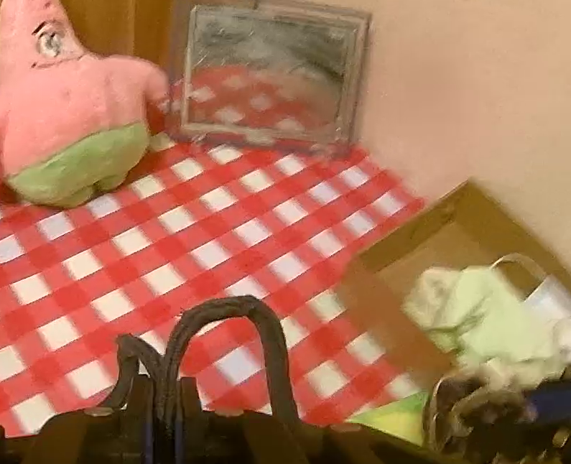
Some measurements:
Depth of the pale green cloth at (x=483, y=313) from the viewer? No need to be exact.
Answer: Approx. 18in
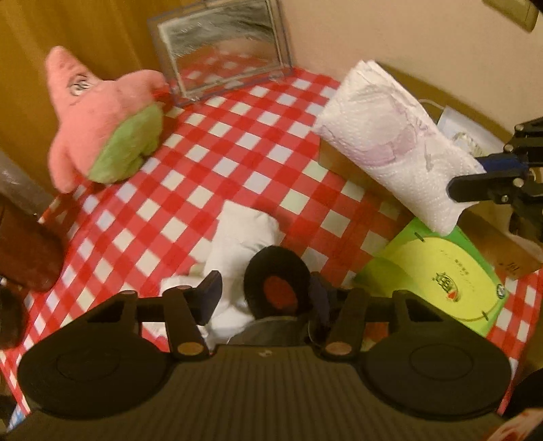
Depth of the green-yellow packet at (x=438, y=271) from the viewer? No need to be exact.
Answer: Approx. 6in
